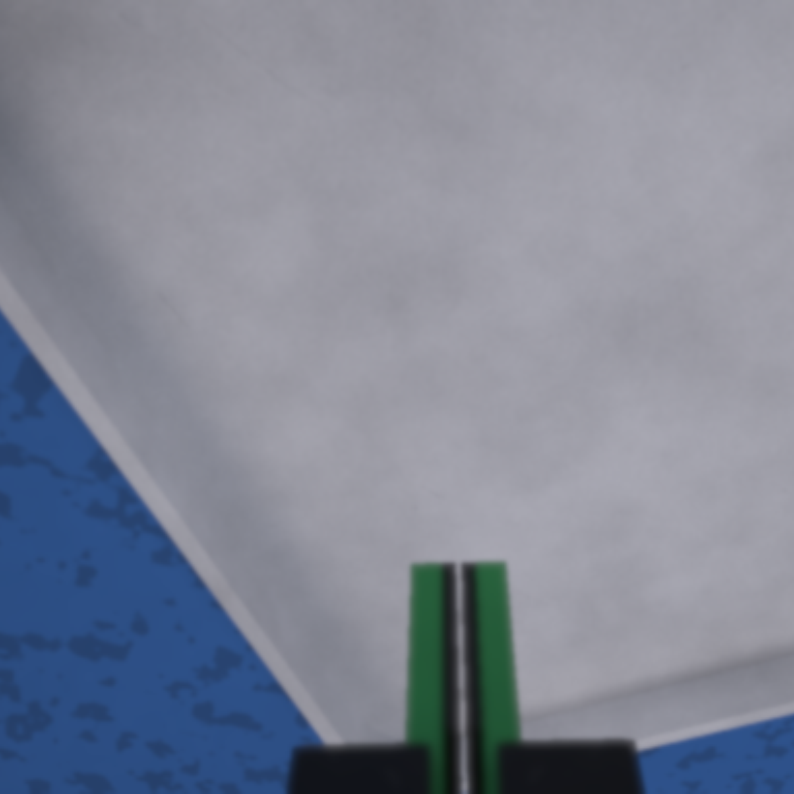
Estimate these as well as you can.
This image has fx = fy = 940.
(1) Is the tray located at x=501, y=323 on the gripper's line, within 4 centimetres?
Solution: Yes
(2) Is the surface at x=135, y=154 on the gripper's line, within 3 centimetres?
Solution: No
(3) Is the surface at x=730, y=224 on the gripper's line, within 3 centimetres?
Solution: No
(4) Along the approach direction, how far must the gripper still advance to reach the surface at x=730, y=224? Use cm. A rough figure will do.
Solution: 10 centimetres ahead.
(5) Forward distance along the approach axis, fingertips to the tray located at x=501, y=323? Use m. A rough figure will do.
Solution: Still 0.10 metres.
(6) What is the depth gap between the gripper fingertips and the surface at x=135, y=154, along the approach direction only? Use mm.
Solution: 99 millimetres in the pointing direction.
